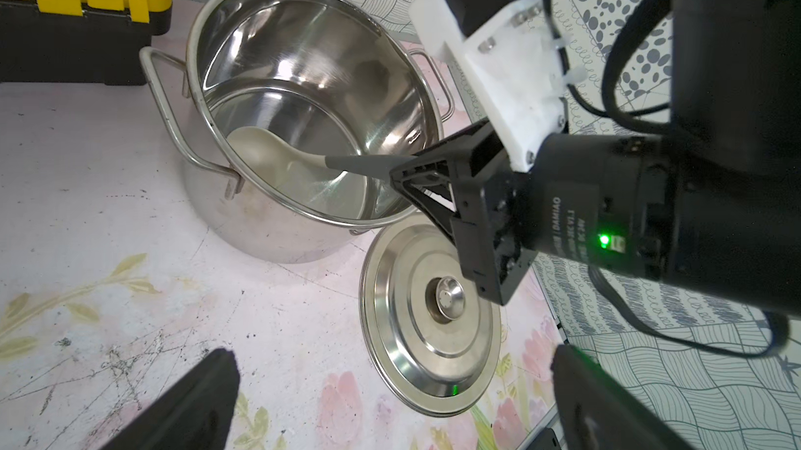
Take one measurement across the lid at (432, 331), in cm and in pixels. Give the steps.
Actual size ≈ 25.6 cm
Edges: (371, 248), (480, 396)
Size in pixels = √((480 − 371)² + (396 − 248)²) = 184 px
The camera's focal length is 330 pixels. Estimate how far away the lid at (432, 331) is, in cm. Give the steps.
Distance from the camera = focal length × actual size / size in pixels = 330 × 25.6 / 184 = 45.9 cm
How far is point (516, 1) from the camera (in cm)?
13.0
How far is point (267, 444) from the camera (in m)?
0.325
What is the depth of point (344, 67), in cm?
46.0
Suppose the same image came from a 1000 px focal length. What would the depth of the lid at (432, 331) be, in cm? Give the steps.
Distance from the camera = focal length × actual size / size in pixels = 1000 × 25.6 / 184 = 139.1 cm
